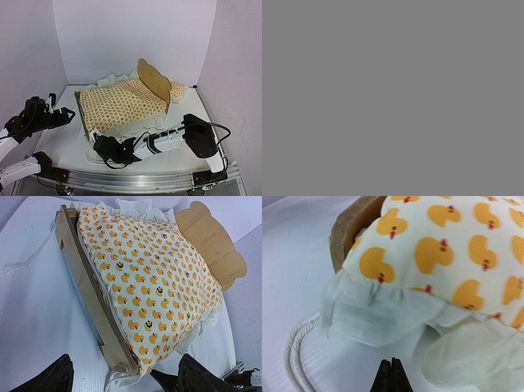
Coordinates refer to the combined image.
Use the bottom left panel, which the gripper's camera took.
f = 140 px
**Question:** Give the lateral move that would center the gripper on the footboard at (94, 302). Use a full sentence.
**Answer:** Compared with the fingertips, the footboard at (94, 302) sits off to the side by 5.3 centimeters to the left.

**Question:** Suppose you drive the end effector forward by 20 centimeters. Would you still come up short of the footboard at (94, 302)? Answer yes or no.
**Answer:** no

